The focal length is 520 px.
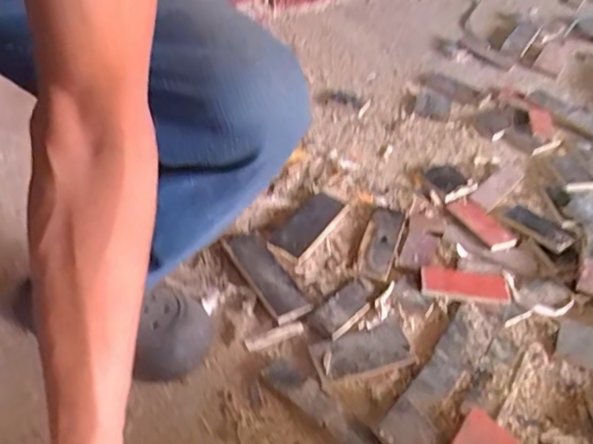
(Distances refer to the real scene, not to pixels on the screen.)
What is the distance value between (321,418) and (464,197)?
1.843 ft

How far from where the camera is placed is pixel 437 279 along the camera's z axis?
2.692ft

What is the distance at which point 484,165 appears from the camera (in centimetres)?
109.8

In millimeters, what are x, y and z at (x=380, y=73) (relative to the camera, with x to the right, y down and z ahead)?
(236, -415, 1428)

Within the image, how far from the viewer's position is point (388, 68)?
4.730 feet

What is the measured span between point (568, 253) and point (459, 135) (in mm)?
422

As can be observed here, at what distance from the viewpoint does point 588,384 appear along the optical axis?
2.366 feet

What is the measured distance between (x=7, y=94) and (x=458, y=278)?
100.3 cm

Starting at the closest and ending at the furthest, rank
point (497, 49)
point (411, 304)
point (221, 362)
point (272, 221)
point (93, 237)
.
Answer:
point (93, 237), point (221, 362), point (411, 304), point (272, 221), point (497, 49)

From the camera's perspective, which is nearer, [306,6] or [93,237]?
[93,237]

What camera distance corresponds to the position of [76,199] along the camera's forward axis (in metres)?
0.319

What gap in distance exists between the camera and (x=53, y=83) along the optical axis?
0.298 metres

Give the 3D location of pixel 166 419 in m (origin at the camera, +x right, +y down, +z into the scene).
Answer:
(-0.161, 0.246, 0.651)

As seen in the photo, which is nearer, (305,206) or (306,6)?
(305,206)

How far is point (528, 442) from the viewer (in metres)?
0.643

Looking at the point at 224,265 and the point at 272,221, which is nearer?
the point at 224,265

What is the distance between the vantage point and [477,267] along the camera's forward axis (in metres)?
0.861

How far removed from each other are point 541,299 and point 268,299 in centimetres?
43.6

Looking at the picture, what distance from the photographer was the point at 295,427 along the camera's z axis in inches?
25.22

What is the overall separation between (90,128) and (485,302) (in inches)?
26.66

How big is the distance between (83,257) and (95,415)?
10.7 centimetres

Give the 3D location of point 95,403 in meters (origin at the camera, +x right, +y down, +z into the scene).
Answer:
(-0.131, 0.119, 0.345)

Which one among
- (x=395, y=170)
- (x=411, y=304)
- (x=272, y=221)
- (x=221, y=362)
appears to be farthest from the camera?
(x=395, y=170)
